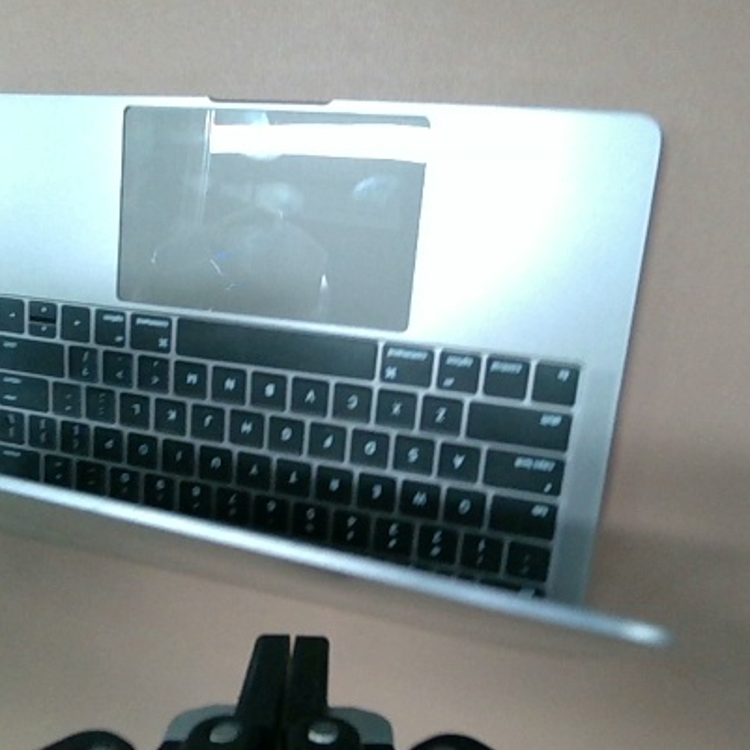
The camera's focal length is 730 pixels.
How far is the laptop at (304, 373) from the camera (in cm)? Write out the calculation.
Physical size ~ 19.3 cm
Edges: (296, 558), (316, 104)
Apparent size = sqrt((316 - 296)**2 + (558 - 104)**2) = 454 px
Distance = focal length * physical size / apparent size = 730 * 19.3 / 454 = 31.0 cm
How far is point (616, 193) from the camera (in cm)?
26.6
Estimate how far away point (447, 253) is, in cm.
28.6
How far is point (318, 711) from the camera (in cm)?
12.6
